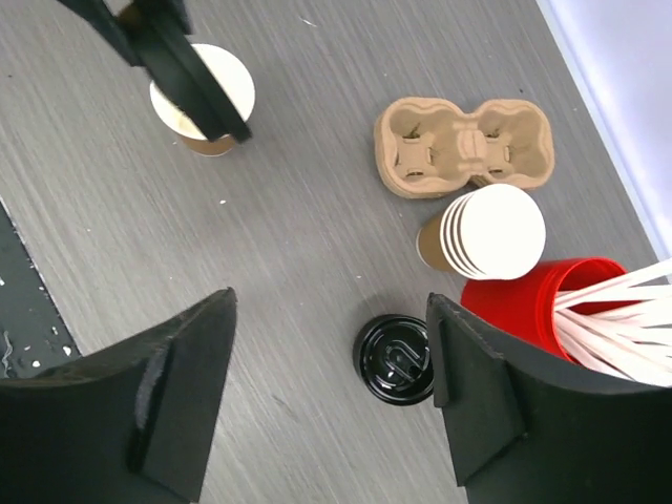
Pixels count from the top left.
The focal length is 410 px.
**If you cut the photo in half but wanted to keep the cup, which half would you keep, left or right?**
Left

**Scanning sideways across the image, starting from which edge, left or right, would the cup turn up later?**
Right

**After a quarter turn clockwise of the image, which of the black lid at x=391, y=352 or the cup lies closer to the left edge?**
The black lid

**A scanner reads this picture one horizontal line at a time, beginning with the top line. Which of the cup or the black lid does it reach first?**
The cup

